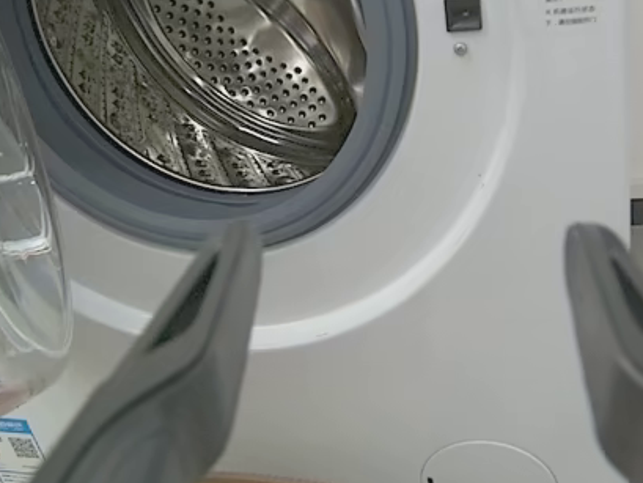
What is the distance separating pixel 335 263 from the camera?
1.938 ft

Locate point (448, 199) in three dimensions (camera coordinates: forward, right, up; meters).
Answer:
(0.536, 0.088, 0.030)

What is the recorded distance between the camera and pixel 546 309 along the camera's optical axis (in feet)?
1.777

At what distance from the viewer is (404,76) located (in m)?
0.504

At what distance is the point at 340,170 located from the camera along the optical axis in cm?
55.1

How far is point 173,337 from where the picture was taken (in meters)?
0.096

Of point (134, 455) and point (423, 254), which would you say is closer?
point (134, 455)

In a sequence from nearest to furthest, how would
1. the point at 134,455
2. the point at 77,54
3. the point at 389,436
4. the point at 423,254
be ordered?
the point at 134,455 → the point at 423,254 → the point at 389,436 → the point at 77,54

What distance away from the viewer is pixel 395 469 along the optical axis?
2.183ft

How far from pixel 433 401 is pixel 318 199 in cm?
18.8

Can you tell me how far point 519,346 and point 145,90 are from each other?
0.568 meters

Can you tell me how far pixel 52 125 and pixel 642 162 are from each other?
0.803 meters

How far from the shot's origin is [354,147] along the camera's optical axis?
0.539m

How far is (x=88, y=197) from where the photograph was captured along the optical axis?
0.631m

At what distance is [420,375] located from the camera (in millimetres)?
603

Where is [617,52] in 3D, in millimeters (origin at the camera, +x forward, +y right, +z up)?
(437, 172, 111)

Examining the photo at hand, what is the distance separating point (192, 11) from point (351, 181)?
47.9 centimetres

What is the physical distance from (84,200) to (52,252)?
0.213m

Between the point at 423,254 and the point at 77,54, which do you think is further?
the point at 77,54

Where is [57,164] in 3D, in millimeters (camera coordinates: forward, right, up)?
(622, -204, 61)

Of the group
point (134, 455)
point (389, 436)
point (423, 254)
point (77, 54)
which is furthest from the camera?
point (77, 54)

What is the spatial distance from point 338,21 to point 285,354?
0.419 m
